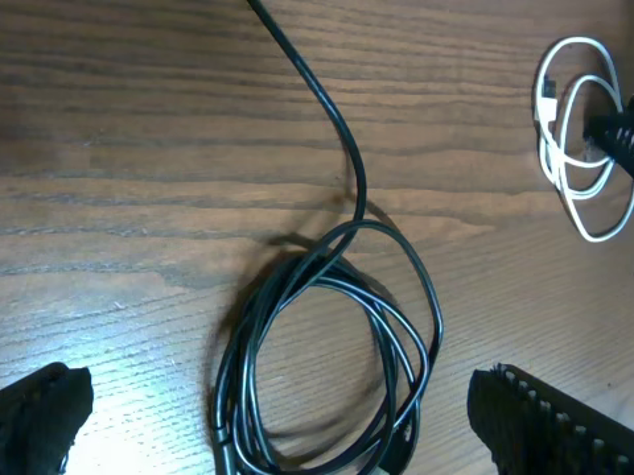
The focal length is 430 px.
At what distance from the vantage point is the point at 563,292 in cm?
33.7

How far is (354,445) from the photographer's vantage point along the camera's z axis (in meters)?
0.23

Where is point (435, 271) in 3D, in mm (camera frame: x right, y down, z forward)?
(70, 20, 262)

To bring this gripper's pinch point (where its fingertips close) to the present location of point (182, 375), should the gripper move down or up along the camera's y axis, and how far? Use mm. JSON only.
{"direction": "down", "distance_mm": 27}

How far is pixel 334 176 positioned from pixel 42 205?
0.13m

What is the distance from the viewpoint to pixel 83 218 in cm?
15.7

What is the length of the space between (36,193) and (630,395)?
1.638 feet

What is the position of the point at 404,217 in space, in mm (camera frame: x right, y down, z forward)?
(48, -11, 244)

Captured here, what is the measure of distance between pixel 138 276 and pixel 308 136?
0.10 m

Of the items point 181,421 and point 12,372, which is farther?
point 181,421

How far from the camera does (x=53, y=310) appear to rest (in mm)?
155

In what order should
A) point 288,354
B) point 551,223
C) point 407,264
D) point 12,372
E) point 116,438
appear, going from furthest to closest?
point 551,223, point 407,264, point 288,354, point 116,438, point 12,372

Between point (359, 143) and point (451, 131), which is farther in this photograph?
point (451, 131)

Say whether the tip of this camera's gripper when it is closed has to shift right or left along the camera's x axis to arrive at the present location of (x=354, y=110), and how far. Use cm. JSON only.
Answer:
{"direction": "right", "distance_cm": 2.7}

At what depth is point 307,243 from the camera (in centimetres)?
21.2

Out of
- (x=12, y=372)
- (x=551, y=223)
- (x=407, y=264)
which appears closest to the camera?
(x=12, y=372)

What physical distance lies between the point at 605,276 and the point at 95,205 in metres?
0.38

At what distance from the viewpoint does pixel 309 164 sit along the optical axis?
8.16 inches

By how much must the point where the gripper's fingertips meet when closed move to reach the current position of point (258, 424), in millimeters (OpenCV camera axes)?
(-18, 50, 95)

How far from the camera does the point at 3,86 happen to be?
0.14 meters

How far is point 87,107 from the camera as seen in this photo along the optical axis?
0.504 feet

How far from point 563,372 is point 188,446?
0.976 ft

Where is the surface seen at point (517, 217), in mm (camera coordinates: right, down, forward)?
(133, -14, 297)

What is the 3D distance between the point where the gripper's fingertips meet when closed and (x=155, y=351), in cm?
10.3

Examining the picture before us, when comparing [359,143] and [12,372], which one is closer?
[12,372]

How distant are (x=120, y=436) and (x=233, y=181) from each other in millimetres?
118

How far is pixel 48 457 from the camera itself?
8.5 centimetres
